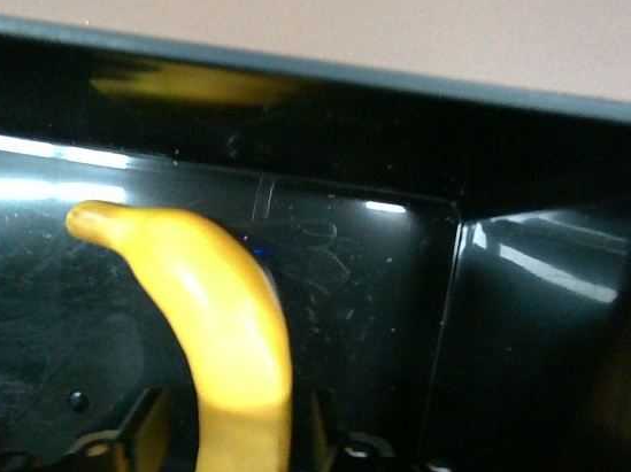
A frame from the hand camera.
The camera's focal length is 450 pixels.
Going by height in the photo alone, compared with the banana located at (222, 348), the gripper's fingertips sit lower.
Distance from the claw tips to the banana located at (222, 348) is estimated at 41 mm.
